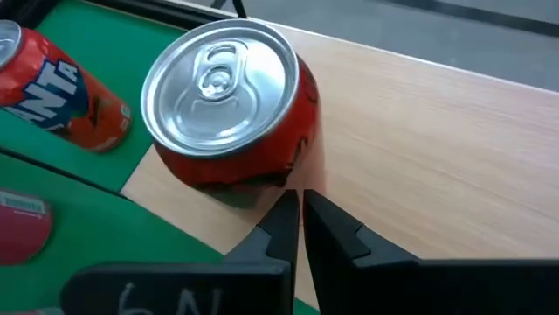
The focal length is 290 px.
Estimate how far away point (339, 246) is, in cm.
6.4
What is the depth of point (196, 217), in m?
0.208
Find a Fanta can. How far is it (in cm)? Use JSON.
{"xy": [60, 87], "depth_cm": 22.4}
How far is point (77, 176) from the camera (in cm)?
29.6
